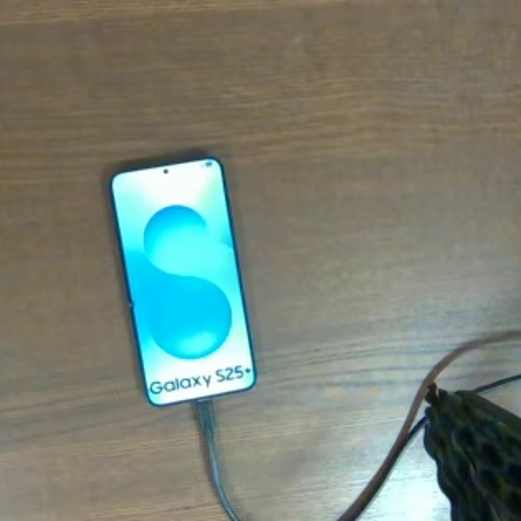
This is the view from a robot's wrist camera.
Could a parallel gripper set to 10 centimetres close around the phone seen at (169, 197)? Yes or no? yes
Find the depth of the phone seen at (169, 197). about 0.352 metres
